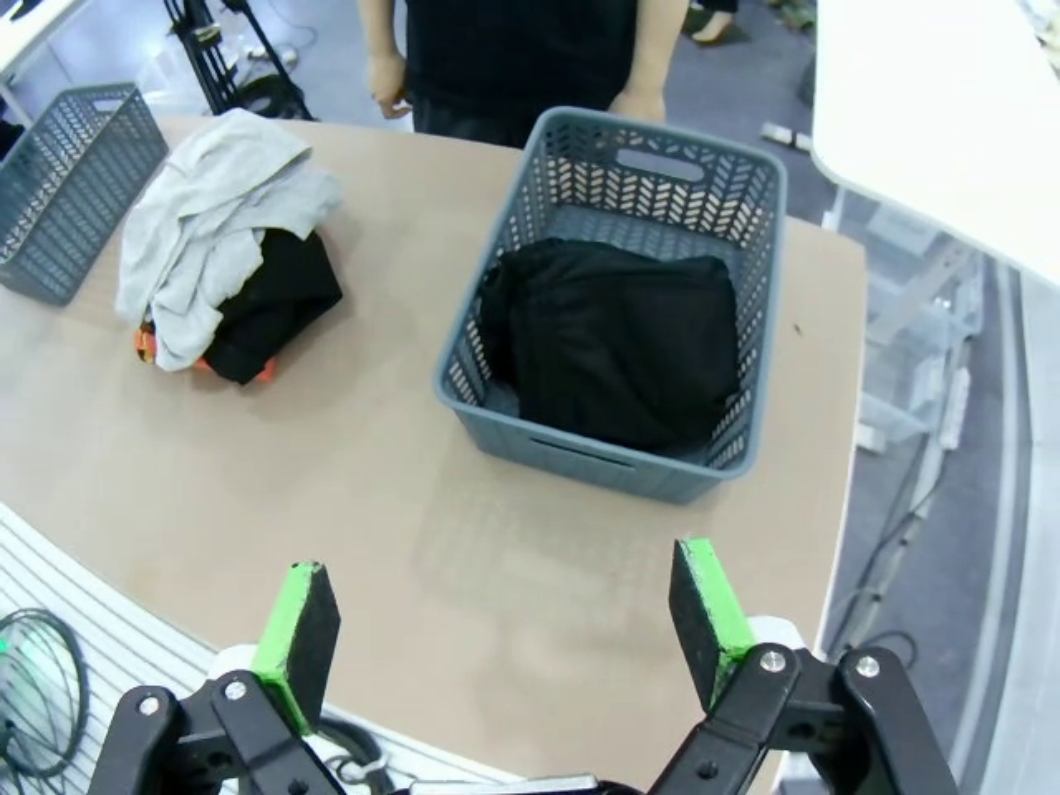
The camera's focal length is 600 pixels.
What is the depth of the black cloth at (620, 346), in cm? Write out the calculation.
True size: about 19.4 cm
Edge pixels: (481, 330), (736, 360)
Apparent size = sqrt((736 - 481)^2 + (360 - 330)^2) = 257 px
Depth = focal length * true size / apparent size = 600 * 19.4 / 257 = 45.3 cm
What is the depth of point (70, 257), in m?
0.585
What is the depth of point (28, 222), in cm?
64.9
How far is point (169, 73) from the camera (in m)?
1.962
